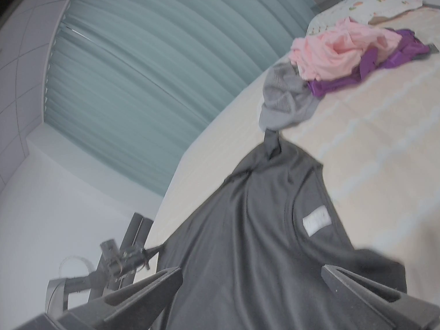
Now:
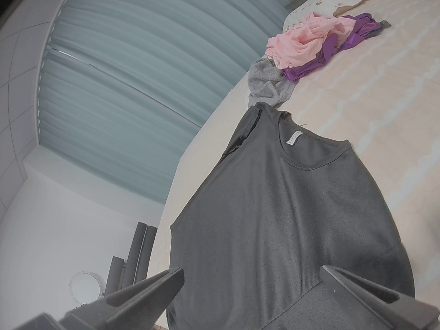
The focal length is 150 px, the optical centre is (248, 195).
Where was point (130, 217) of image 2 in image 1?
[126, 206]
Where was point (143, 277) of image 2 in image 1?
[133, 268]
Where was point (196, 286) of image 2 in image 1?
[180, 317]
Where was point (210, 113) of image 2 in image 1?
[218, 111]
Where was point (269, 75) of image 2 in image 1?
[290, 84]
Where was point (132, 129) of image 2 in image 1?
[137, 117]
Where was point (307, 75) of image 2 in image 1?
[335, 92]
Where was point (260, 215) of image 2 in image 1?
[256, 276]
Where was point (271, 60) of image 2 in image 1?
[294, 66]
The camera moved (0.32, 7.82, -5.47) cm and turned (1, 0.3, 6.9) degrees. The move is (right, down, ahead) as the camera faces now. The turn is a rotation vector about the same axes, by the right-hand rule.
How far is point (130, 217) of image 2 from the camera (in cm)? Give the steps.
In image 1: (126, 206)
Lens distortion: too large to triangulate
Depth ≈ 199.0 cm
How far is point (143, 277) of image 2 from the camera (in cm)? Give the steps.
In image 1: (133, 268)
Lens distortion: too large to triangulate
Depth ≈ 160.7 cm
